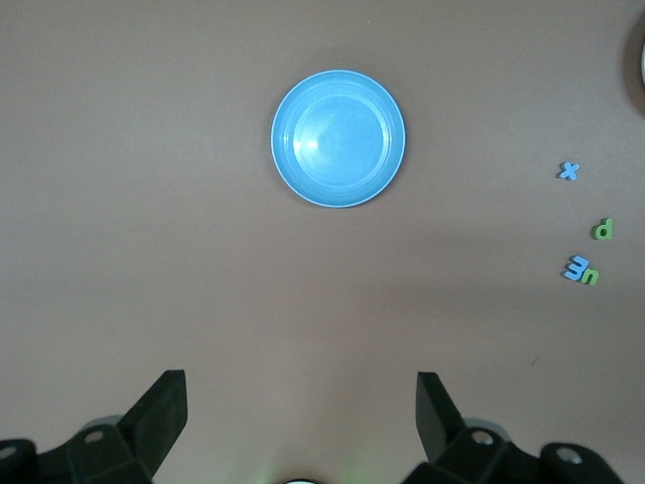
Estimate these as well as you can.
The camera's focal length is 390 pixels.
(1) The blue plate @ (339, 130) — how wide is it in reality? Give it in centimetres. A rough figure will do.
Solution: Approximately 20 centimetres
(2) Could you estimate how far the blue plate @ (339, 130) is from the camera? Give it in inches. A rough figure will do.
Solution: Approximately 23 inches
